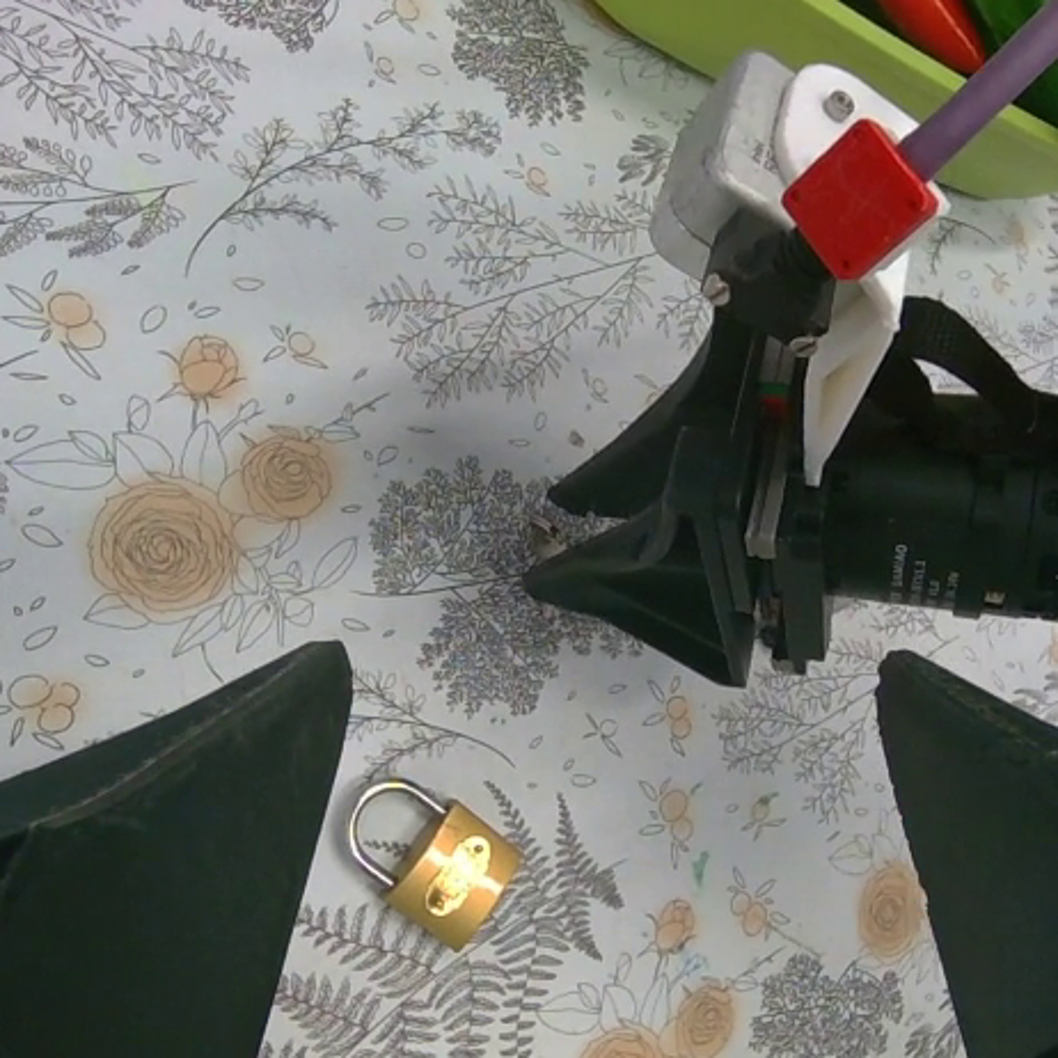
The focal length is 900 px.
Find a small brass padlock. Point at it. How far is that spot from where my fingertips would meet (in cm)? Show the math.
Where the fingertips would meet: pixel (610, 666), depth ≈ 14.9 cm
Small brass padlock: pixel (449, 880), depth ≈ 27.9 cm
Forward = object depth - fingertip depth = 27.9 - 14.9 = 13.0 cm
Right of the fingertips ≈ -5.1 cm
Down from the fingertips ≈ 8.2 cm
Straight-line distance = √(forward² + right² + down²) = √(13.0² + (-5.1)² + 8.2²) = 16.2 cm
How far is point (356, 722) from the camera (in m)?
0.28
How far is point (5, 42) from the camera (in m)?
0.25
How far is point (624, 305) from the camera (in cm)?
35.5
